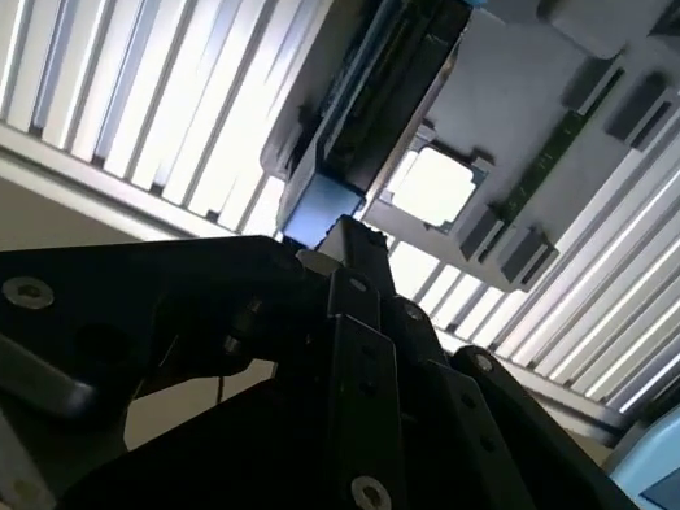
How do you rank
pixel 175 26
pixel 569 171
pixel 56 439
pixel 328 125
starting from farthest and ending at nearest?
1. pixel 569 171
2. pixel 175 26
3. pixel 328 125
4. pixel 56 439

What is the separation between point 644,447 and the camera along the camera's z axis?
401mm

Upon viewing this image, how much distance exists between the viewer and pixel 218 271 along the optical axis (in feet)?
0.312

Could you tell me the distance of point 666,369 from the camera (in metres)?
0.418

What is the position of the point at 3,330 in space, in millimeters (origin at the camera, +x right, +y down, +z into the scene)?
(-42, 9, 63)

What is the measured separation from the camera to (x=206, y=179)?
1.108 feet

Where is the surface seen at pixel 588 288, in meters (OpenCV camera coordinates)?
(0.186, 0.025, 0.382)

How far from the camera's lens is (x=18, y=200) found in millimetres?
343

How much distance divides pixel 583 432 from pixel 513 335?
0.439 feet

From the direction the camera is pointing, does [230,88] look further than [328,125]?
Yes

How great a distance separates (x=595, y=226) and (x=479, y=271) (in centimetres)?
8.6

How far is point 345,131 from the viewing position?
173mm

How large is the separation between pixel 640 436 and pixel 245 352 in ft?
1.383

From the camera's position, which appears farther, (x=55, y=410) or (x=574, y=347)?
(x=574, y=347)

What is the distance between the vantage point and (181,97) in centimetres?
31.5

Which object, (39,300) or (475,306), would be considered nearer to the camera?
(39,300)

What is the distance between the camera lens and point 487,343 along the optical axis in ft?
1.315

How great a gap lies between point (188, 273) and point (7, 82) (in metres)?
0.298

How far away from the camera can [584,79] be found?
30.0cm

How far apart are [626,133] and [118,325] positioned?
1.038 feet

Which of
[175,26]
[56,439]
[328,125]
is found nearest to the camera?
[56,439]

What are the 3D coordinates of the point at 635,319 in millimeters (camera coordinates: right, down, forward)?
(230, 51, 395)

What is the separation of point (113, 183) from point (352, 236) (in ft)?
0.814
